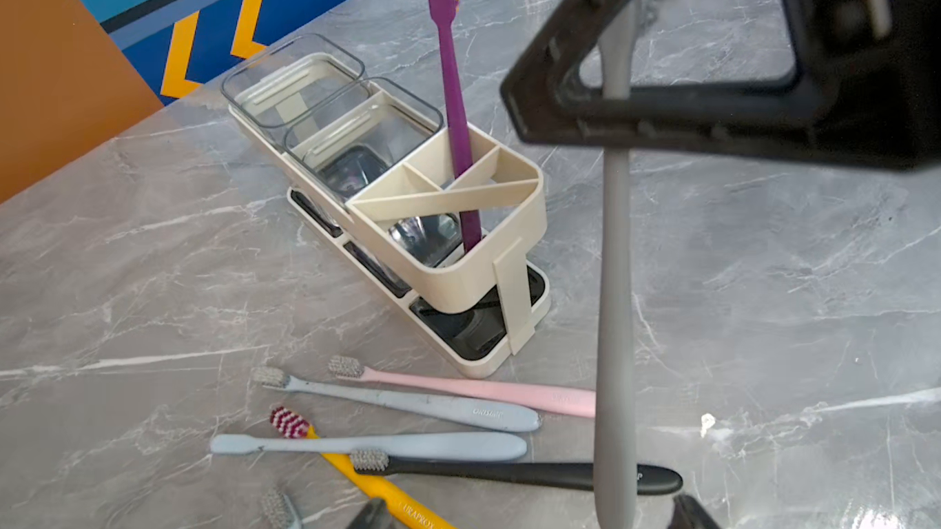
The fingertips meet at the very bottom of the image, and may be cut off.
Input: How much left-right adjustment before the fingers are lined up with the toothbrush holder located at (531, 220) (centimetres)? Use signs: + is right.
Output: -0.1
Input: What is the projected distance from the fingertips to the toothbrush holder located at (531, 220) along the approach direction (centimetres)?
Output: 15.5
